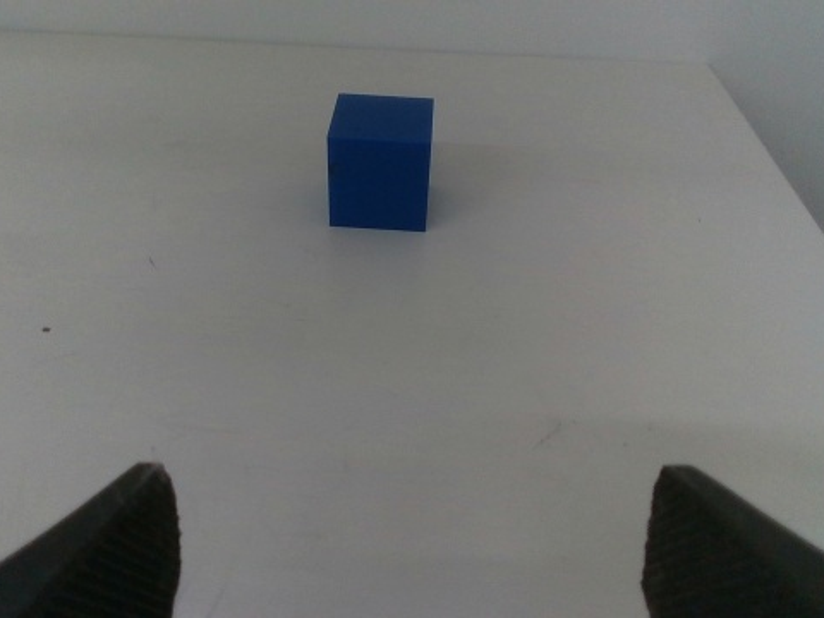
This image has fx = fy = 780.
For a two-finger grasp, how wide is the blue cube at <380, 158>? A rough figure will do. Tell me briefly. Around 5 cm across.
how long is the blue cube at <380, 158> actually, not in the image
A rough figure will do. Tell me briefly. Best guess, 7 cm.
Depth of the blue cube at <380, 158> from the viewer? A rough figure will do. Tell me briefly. 38 cm or so.
